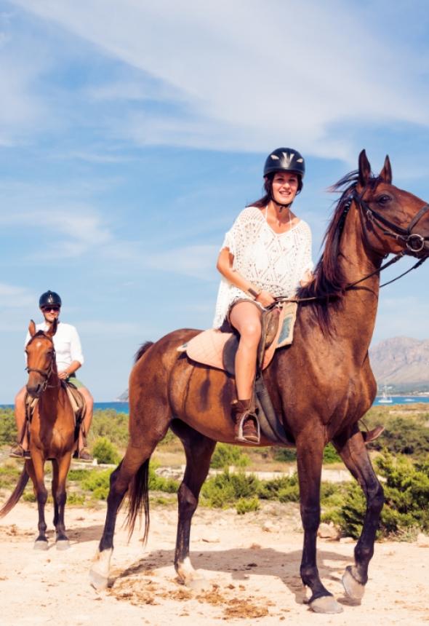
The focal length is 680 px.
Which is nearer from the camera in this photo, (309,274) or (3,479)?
(309,274)

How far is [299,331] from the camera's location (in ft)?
19.4

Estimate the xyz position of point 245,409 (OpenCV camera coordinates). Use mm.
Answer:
(266, 830, 5887)

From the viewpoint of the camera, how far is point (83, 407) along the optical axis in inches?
405

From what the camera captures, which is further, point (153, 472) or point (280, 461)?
point (280, 461)

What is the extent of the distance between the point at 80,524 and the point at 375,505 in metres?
7.69

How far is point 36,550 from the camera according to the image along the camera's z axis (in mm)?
9109

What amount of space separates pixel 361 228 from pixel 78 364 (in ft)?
19.3

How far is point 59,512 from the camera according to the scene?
9742 mm

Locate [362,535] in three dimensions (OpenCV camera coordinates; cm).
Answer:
(129, 194, 597)

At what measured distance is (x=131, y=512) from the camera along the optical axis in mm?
7457

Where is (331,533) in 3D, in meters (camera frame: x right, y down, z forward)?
(1.83, 3.45, 10.71)

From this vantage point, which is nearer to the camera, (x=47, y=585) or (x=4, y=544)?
(x=47, y=585)

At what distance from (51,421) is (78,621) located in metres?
4.62

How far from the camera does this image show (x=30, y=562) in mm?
7957

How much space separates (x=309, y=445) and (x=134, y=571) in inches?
124

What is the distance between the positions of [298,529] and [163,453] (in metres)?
22.9

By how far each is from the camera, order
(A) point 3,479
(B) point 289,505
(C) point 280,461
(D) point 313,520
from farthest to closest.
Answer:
1. (C) point 280,461
2. (A) point 3,479
3. (B) point 289,505
4. (D) point 313,520

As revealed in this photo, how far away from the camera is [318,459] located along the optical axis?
5637mm

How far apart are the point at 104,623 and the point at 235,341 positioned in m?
2.60

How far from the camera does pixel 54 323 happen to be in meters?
9.77

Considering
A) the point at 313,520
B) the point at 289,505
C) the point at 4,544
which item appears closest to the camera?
the point at 313,520

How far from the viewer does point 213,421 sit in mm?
6418
